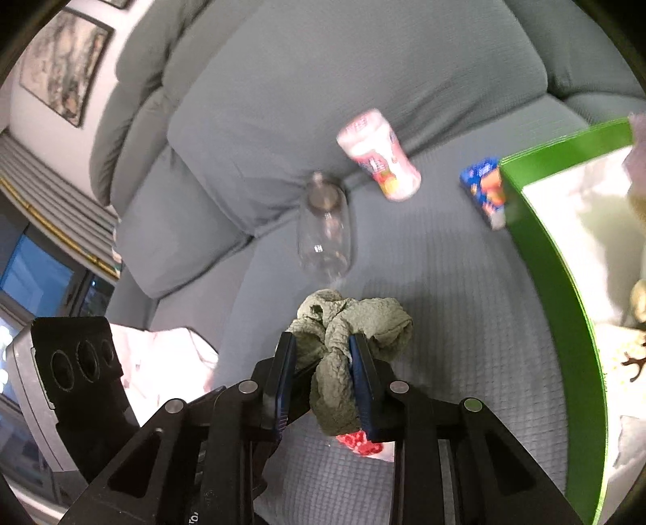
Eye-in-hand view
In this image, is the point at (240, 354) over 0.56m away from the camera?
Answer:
no
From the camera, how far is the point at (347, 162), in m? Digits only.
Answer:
0.354
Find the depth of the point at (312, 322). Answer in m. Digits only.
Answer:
0.134
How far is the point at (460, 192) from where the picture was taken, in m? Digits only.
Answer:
0.240
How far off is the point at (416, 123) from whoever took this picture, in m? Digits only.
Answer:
0.278
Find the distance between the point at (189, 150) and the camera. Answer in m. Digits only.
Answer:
0.420
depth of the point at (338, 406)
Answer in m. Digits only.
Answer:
0.100
